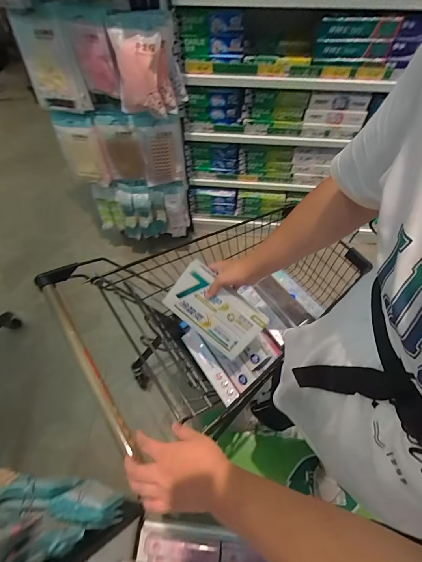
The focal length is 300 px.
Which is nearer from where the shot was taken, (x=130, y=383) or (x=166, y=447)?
(x=166, y=447)

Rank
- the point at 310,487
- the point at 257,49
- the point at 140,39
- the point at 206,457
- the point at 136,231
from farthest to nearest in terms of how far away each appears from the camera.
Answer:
1. the point at 136,231
2. the point at 310,487
3. the point at 257,49
4. the point at 140,39
5. the point at 206,457

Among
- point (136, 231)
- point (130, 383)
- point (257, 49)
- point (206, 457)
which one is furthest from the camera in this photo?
point (136, 231)

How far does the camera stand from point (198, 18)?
0.925 m

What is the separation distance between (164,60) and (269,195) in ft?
2.571

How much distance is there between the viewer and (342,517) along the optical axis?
0.933 feet

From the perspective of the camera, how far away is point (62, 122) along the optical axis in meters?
1.071

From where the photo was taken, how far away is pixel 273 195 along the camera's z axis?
4.898 ft

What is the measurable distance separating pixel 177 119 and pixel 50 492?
1194 millimetres

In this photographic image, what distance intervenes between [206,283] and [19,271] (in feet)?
4.346

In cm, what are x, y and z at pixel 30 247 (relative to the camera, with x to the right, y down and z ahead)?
(-94.6, -17.6, 156.3)

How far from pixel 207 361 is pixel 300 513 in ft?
1.762

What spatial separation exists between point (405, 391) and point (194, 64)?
3.835 feet

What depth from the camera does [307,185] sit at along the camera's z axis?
1433 mm

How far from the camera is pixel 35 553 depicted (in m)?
0.452

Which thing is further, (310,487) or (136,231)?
(136,231)

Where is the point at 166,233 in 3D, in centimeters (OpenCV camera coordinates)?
(-23.1, -24.3, 154.3)

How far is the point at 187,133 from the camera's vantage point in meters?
1.258

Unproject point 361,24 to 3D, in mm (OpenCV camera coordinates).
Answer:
(452, -773, 900)

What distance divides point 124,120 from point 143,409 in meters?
1.139

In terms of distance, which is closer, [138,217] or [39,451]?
[39,451]

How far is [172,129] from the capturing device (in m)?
1.098

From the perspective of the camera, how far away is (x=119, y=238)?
163.6 cm
